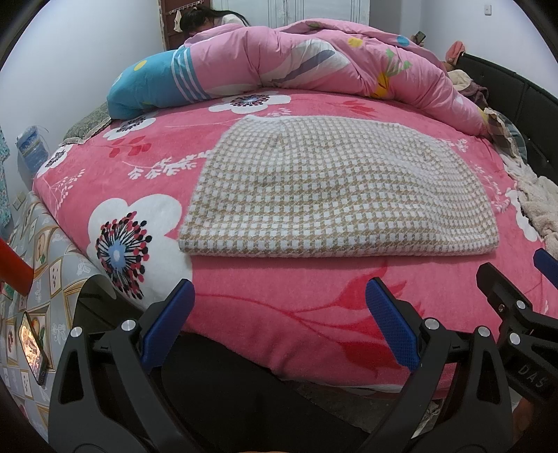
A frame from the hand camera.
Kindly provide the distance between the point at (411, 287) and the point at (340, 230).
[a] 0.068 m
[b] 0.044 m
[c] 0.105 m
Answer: [c] 0.105 m
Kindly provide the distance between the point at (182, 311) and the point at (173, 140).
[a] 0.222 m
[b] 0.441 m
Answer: [b] 0.441 m
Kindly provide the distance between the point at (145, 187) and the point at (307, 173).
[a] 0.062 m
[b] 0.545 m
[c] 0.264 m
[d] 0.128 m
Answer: [c] 0.264 m
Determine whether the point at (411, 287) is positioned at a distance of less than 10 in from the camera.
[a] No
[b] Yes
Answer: [b] Yes
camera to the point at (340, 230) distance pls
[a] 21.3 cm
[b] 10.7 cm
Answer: [a] 21.3 cm
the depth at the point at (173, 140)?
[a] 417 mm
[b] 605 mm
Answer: [a] 417 mm
